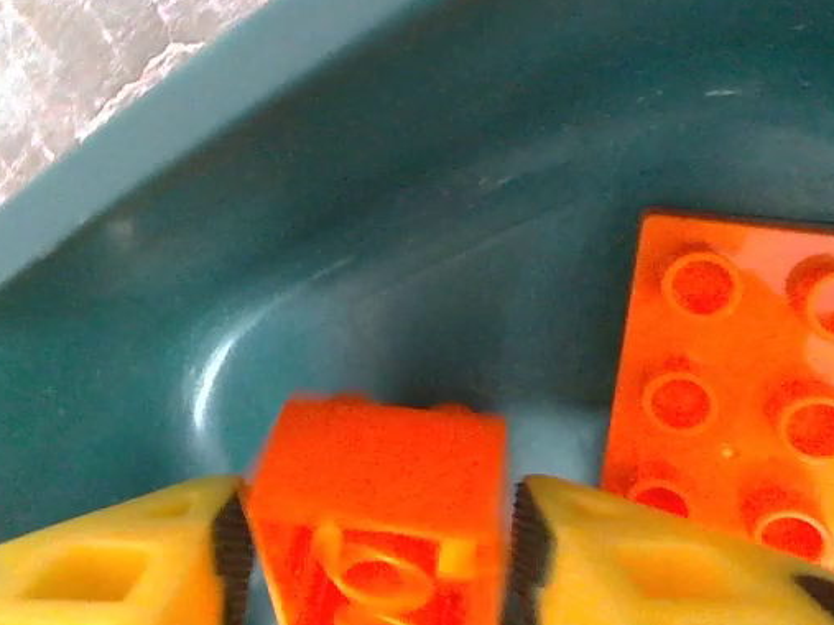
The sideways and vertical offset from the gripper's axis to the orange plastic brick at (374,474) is 0.1 centimeters to the left and 0.9 centimeters up.
